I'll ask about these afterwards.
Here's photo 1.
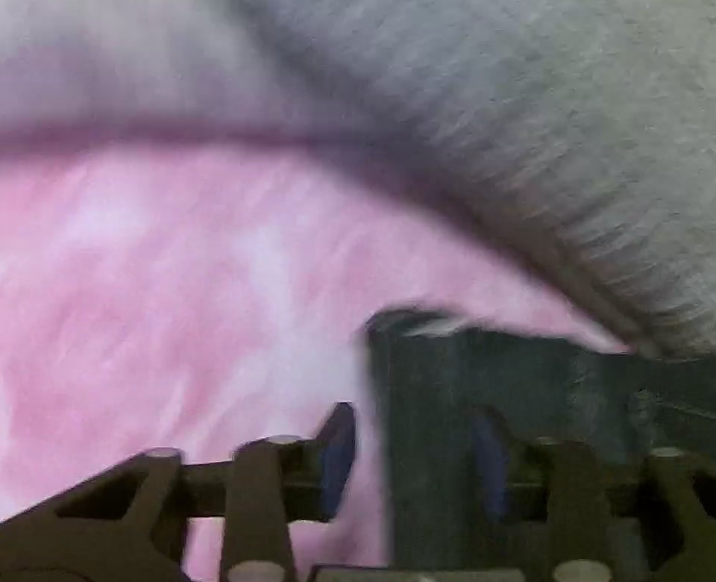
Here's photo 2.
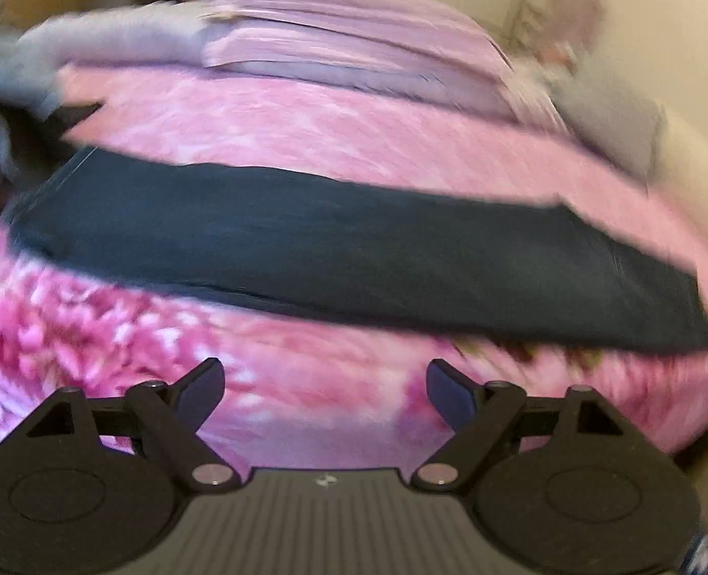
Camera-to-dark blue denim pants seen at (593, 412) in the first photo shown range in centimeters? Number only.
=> 21.9
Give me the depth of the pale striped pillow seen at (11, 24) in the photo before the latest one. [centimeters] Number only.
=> 19.7
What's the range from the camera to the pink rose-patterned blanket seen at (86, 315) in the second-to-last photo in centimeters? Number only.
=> 21.8
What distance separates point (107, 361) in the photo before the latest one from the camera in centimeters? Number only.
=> 21.1
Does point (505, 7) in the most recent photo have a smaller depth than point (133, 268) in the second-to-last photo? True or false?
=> False
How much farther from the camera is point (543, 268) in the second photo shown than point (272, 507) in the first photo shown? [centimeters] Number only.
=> 34.3
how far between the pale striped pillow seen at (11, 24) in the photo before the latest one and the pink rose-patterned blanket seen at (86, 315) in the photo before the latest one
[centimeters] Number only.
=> 14.0
